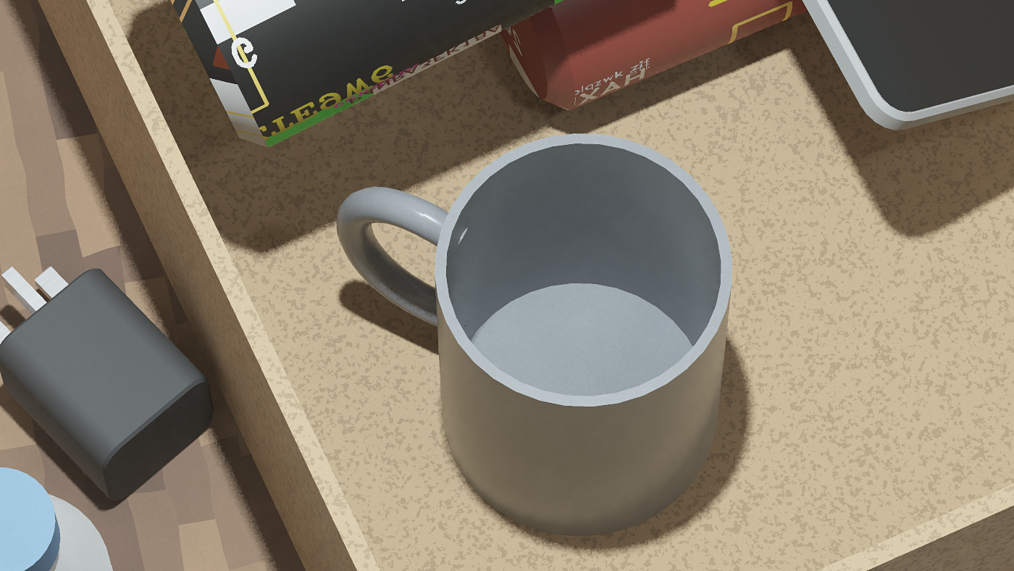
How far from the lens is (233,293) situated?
3.815 feet

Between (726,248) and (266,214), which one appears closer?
(726,248)

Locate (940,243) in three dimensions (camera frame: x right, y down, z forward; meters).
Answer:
(0.128, -0.012, 1.295)

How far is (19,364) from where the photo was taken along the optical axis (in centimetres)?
124.6

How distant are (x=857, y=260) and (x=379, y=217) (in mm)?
162

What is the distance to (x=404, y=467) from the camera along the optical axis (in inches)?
49.94

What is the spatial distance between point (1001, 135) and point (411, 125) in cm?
17.6

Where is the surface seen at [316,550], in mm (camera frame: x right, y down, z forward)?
(-52, 73, 1209)

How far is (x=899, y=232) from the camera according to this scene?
1.297 metres

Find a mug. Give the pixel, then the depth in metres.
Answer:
[568, 316], 1.282 metres

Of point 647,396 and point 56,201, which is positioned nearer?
point 647,396

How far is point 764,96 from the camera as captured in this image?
1.315 meters

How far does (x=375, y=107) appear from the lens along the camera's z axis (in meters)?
1.314

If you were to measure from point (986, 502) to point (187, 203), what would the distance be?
22.6cm

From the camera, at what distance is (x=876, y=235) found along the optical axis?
1.297 metres

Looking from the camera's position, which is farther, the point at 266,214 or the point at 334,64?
the point at 266,214

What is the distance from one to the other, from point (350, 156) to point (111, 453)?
0.129 meters

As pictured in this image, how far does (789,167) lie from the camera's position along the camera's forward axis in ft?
4.282
